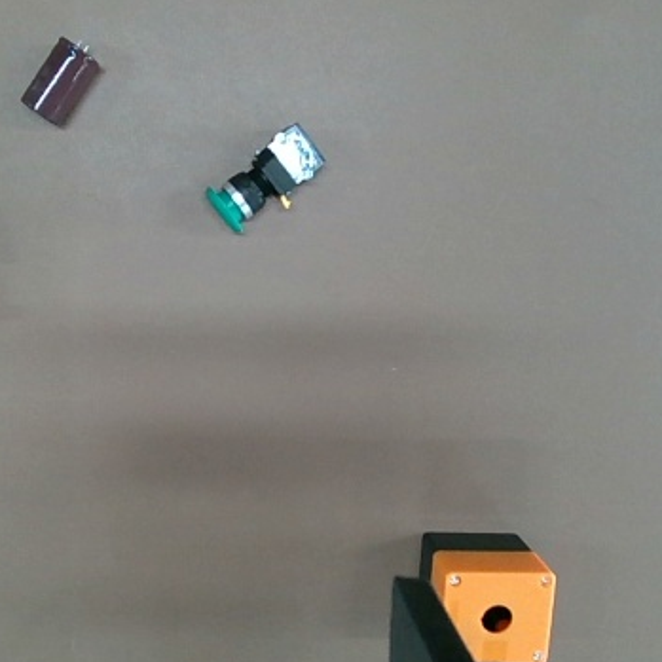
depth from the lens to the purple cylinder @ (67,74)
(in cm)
Around 48 centimetres
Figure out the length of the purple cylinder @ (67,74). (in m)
Around 0.05 metres
